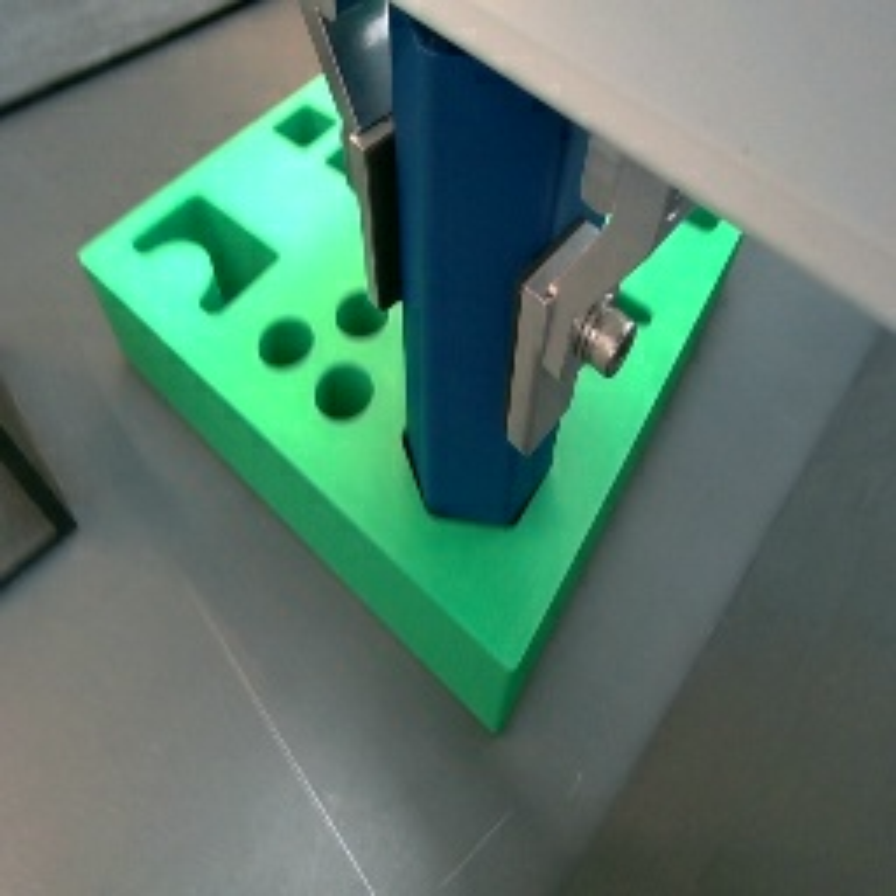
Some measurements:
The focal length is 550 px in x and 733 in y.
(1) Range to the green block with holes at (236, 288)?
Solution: approximately 28.0 cm
